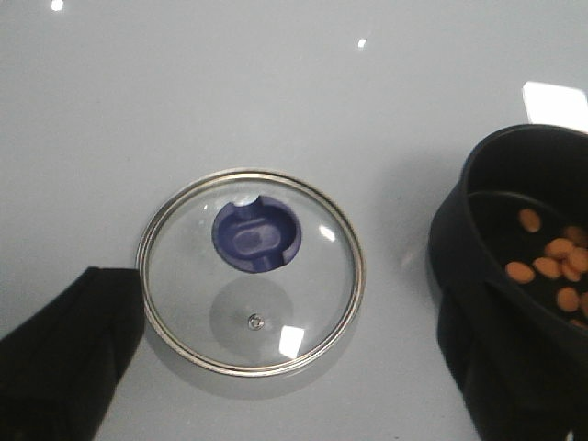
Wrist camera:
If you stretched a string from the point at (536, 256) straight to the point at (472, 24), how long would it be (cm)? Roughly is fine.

31 cm

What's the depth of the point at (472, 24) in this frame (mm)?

550 mm

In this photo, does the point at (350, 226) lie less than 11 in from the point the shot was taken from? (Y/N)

N

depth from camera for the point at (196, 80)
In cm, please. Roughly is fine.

45 cm

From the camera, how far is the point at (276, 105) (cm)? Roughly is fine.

44 cm

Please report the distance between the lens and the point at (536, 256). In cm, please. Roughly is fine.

38 cm

